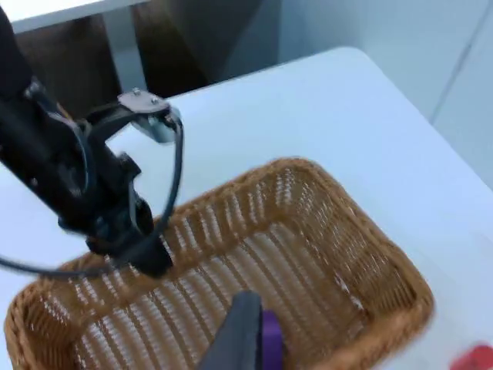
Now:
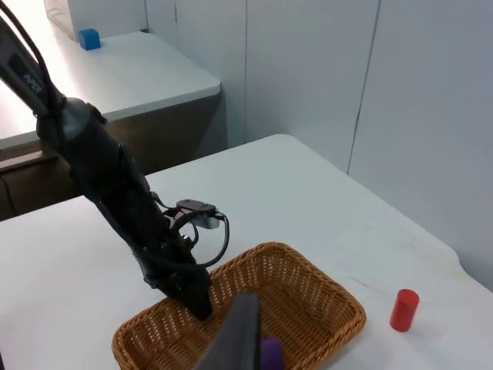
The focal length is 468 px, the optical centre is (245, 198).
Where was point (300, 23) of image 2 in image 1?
out of view
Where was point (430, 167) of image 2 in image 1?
out of view
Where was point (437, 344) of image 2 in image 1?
out of view
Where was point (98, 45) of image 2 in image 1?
out of view
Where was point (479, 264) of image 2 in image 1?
out of view
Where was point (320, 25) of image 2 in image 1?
out of view
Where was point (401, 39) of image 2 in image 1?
out of view
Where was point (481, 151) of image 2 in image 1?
out of view
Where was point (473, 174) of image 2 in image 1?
out of view
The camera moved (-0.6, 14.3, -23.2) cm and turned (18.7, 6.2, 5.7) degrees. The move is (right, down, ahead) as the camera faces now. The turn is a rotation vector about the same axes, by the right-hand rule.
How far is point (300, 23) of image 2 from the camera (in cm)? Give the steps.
Match in image 1: out of view, so can't triangulate
Depth ≈ 100.6 cm
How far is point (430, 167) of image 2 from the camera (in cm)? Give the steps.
Match in image 1: out of view, so can't triangulate
Depth ≈ 82.4 cm
